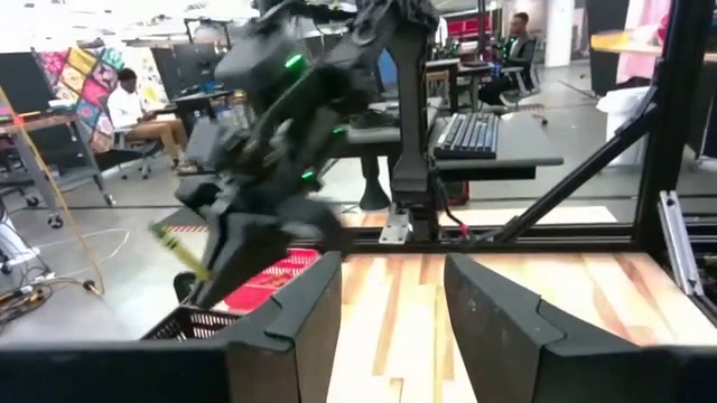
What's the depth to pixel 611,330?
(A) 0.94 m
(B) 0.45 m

(B) 0.45 m

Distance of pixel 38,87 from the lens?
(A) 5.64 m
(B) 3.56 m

(B) 3.56 m

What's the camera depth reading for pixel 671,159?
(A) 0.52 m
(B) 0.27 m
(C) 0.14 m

(A) 0.52 m

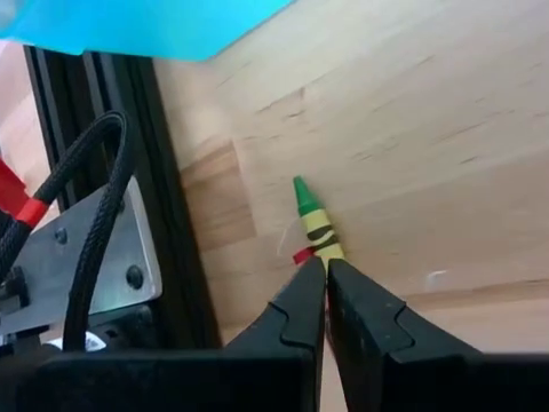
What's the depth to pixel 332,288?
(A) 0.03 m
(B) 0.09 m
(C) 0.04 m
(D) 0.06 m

(B) 0.09 m

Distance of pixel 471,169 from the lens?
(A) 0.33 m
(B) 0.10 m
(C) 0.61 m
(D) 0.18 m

(B) 0.10 m

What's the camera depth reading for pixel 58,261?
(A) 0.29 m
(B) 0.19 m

(B) 0.19 m

